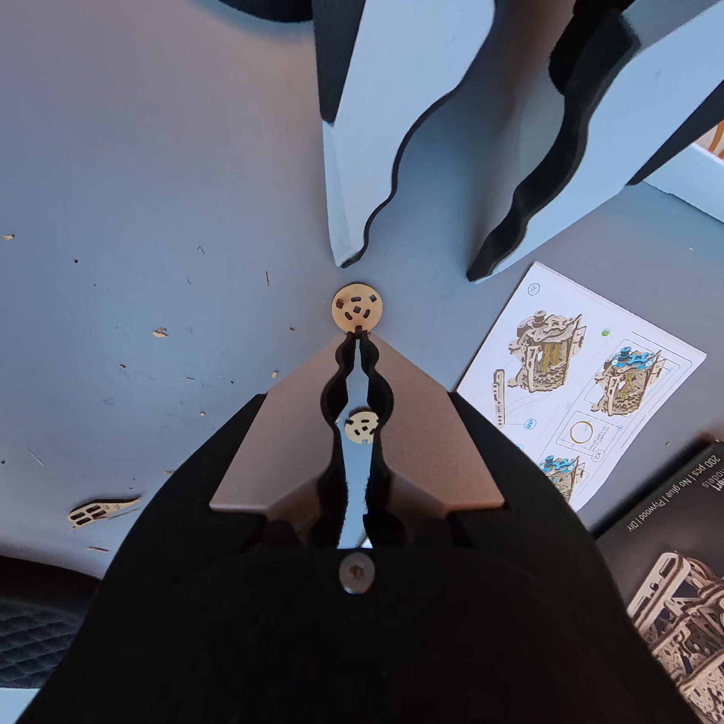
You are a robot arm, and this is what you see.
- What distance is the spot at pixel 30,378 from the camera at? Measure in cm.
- Close to 15.4 cm.
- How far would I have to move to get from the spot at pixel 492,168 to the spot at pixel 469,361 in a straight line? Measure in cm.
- I'd say 9.5 cm.
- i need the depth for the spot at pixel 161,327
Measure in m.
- Estimated at 0.150 m.
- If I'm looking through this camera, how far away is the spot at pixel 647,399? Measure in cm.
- I'd say 20.1 cm.
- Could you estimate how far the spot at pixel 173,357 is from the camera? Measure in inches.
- It's 6.2 in away.
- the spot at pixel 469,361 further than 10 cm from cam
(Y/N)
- Y.
